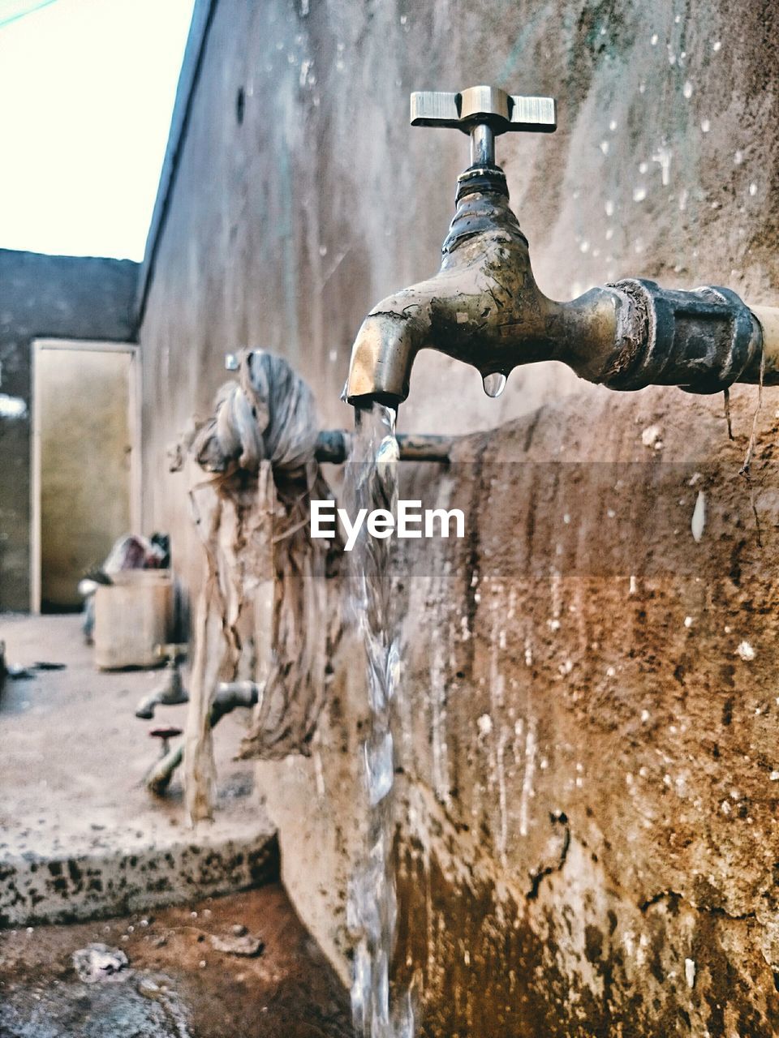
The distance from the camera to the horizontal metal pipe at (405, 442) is 67 cm.
